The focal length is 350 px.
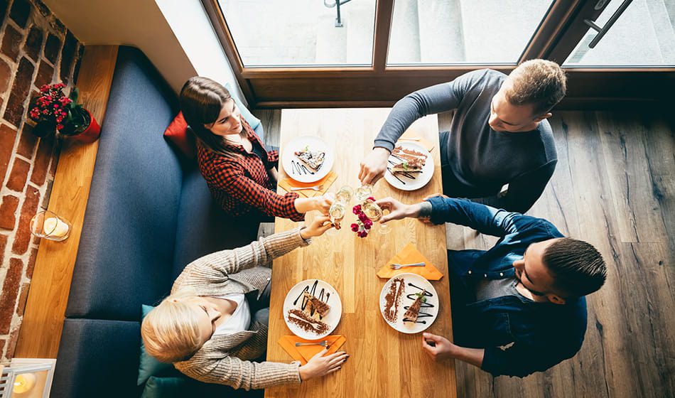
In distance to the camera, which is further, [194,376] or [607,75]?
[607,75]

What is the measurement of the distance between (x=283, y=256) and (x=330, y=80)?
1.65 metres

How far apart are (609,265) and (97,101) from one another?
3.62 meters

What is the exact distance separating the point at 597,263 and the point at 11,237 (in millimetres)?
2518

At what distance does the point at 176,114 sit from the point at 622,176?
3.47m

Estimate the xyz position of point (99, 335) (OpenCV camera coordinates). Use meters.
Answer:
(-1.16, 0.67, 1.69)

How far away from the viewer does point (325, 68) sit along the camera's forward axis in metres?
2.69

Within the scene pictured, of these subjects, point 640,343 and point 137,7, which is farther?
point 640,343

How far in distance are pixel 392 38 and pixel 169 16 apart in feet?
4.78

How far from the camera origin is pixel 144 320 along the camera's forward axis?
4.68ft

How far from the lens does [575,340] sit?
1464 millimetres

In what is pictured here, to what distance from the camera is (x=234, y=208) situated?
2.12 metres

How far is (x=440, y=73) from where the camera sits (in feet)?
8.83

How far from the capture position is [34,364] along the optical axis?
158 centimetres

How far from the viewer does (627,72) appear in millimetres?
2645

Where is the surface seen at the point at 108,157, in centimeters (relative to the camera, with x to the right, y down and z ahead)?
(-124, -23, 187)

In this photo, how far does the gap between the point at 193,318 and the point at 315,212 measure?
738 mm

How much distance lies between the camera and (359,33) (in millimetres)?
2521

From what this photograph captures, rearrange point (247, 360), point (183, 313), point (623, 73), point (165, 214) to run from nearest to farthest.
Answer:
point (183, 313) → point (247, 360) → point (165, 214) → point (623, 73)

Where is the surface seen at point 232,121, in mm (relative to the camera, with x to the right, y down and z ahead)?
(-549, -408, 1811)

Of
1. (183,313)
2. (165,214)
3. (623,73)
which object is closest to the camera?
(183,313)

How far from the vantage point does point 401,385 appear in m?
1.57
